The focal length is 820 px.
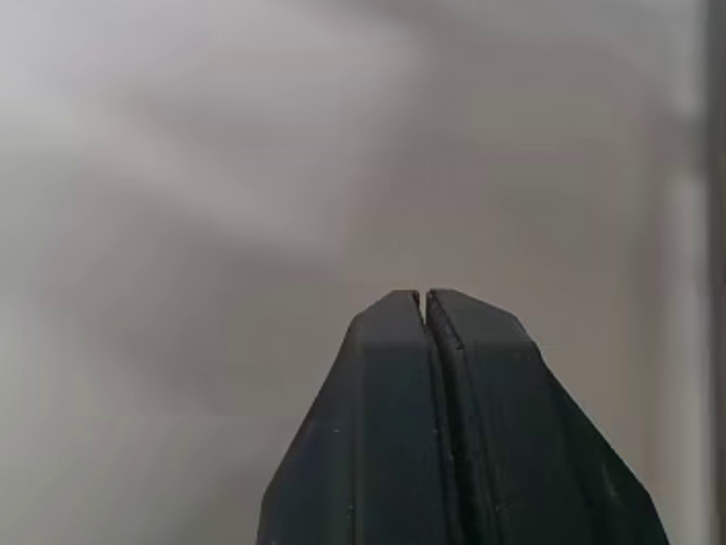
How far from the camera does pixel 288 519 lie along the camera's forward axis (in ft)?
0.206

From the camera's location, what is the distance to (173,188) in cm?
13.0

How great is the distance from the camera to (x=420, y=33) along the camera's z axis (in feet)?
0.616

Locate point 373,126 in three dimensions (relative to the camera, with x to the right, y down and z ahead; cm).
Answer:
(0.2, -2.9, 16.1)

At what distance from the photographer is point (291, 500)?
2.53 inches

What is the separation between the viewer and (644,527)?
0.062m

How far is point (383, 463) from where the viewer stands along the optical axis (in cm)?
6.4

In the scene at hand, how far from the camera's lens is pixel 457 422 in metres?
0.067

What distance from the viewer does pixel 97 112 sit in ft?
0.447

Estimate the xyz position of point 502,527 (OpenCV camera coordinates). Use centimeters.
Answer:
(1.0, 1.9, 6.0)

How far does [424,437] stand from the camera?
6.6cm
